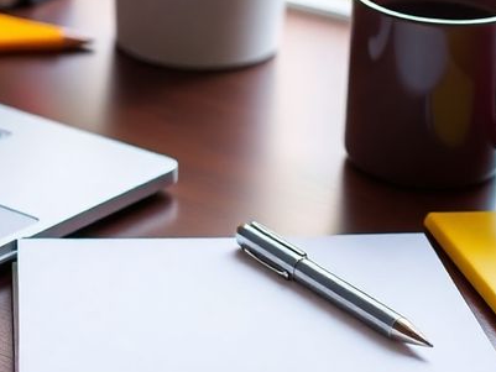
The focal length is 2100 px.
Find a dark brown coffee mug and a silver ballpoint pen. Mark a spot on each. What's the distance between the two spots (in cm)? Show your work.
Dark brown coffee mug: pixel (438, 76), depth ≈ 102.5 cm
Silver ballpoint pen: pixel (324, 282), depth ≈ 93.1 cm
Gap across the image ≈ 11.6 cm
Depth gap = 102.5 − 93.1 = 9.4 cm
Total distance = √(gap across the image² + depth gap²) = √(11.6² + 9.4²) = 14.9 cm
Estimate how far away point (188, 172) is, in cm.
108.0
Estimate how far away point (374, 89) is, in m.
1.05
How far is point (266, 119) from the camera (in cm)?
114.9
